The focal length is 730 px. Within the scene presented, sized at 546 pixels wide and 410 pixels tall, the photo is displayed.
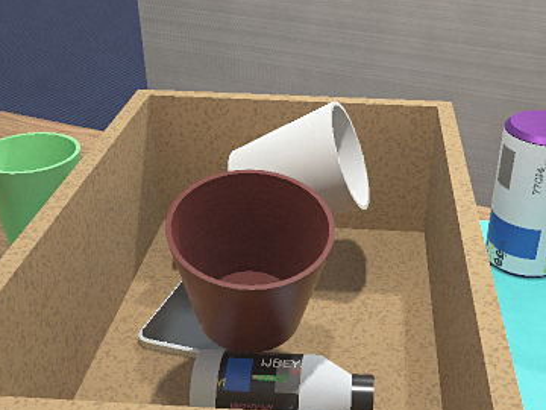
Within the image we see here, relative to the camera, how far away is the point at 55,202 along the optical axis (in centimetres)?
45.5

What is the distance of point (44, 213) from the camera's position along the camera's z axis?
44.4 centimetres

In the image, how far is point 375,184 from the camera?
631 mm

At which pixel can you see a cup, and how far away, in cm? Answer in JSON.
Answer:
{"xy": [249, 249], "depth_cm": 46.3}

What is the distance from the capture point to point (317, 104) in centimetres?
60.4

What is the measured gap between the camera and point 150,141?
0.63 m

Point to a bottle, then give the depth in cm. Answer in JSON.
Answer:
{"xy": [278, 383], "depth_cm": 41.0}

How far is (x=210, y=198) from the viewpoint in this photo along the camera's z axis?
43.3 cm

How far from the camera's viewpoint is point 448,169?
0.49m

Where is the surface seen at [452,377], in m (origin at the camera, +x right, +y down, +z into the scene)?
(0.104, 0.100, 0.413)

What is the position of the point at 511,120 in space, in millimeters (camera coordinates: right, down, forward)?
(183, -65, 559)

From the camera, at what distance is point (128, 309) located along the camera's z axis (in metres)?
0.56
